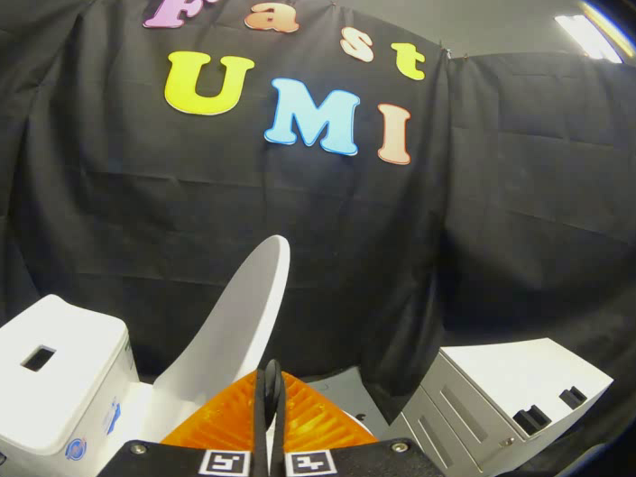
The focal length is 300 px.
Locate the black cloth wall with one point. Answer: (231, 210)
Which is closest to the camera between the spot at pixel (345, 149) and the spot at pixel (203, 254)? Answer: the spot at pixel (203, 254)
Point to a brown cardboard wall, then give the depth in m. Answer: not in this picture
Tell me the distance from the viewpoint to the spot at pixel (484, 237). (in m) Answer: 1.086 meters
